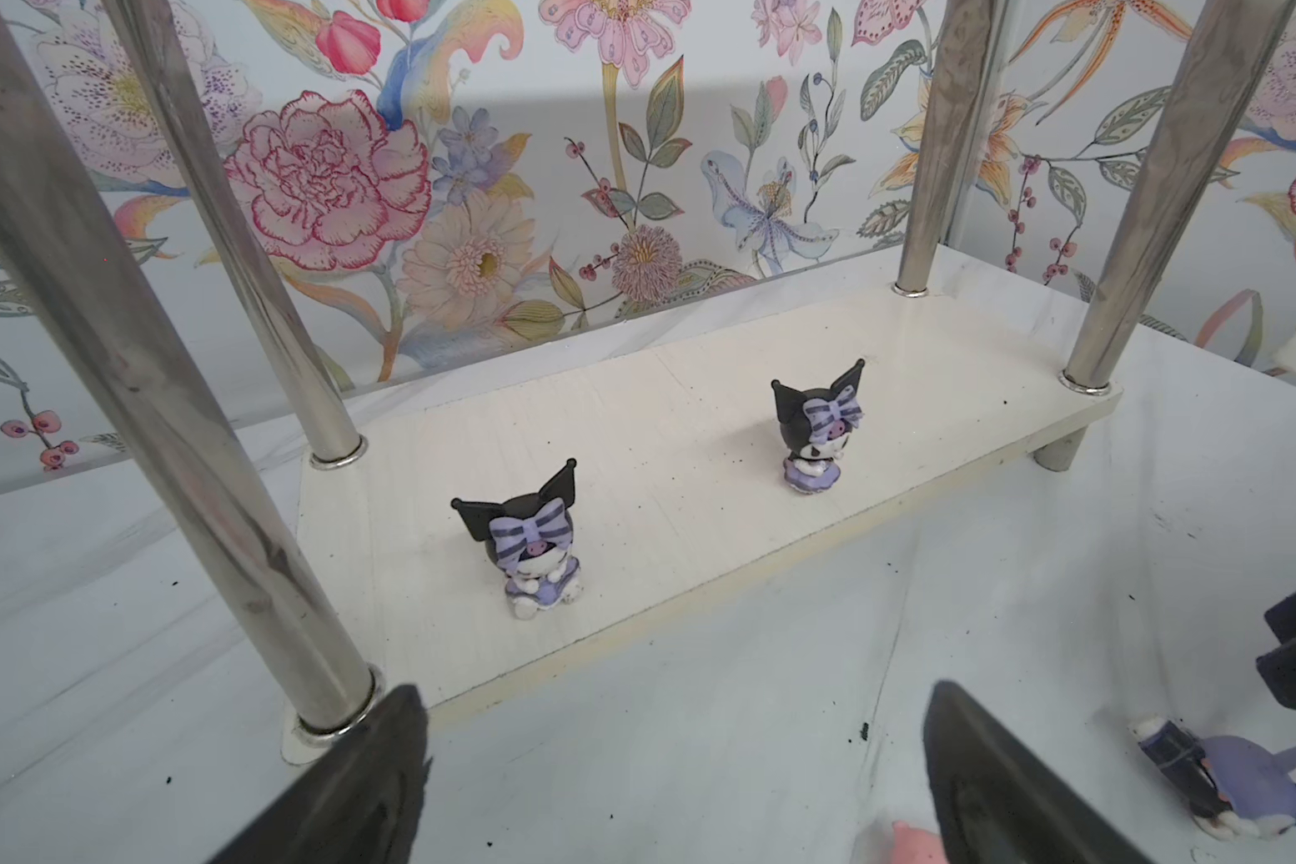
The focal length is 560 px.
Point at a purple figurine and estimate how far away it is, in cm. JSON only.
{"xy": [1238, 788], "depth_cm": 22.4}
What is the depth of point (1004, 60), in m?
0.711
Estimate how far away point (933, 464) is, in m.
0.324
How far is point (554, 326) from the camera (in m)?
0.620
